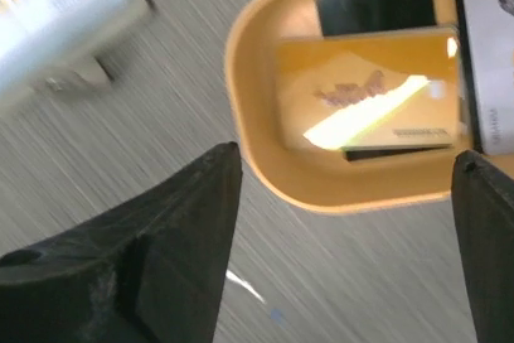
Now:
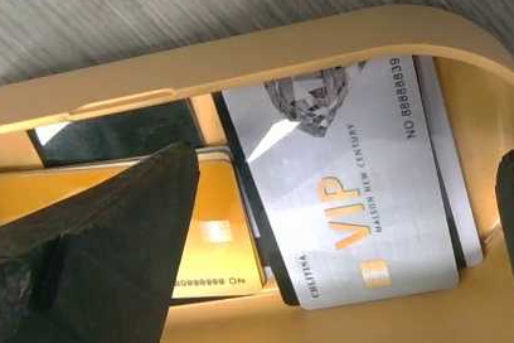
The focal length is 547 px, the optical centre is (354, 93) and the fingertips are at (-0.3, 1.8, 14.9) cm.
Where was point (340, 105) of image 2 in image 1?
out of view
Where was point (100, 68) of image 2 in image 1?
out of view
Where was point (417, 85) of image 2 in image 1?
out of view
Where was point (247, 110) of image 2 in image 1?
out of view
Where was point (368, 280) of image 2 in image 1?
out of view
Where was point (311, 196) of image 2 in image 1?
[507, 61]
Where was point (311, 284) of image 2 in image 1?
[495, 133]
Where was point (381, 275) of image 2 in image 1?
out of view
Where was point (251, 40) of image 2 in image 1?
out of view
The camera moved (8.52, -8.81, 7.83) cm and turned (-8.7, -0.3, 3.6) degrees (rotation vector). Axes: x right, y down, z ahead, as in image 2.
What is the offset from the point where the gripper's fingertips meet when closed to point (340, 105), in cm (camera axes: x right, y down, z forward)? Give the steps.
Match in image 1: out of view, so can't triangulate
Depth by eye: about 15.7 cm
Right of the camera = (x - centre x) * depth / focal length = (340 - 354) * 15.7 / 547 = -0.4 cm
Down from the camera = (y - centre y) * depth / focal length = (105 - 93) * 15.7 / 547 = 0.3 cm
From the fingertips = (right, down, depth) - fingertips = (-0.4, 0.3, 15.7) - (-0.3, 1.8, 14.9) = (-0.1, -1.5, 0.8) cm
Between the fingers? no
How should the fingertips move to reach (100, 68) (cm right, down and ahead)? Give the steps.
Match in image 1: out of view, so can't triangulate
Depth by eye: about 15.4 cm
Right of the camera = (x - centre x) * depth / focal length = (100 - 354) * 15.4 / 547 = -7.2 cm
Down from the camera = (y - centre y) * depth / focal length = (68 - 93) * 15.4 / 547 = -0.7 cm
From the fingertips = (right, down, depth) - fingertips = (-7.2, -0.7, 15.4) - (-0.3, 1.8, 14.9) = (-6.9, -2.5, 0.5) cm
Between the fingers? no
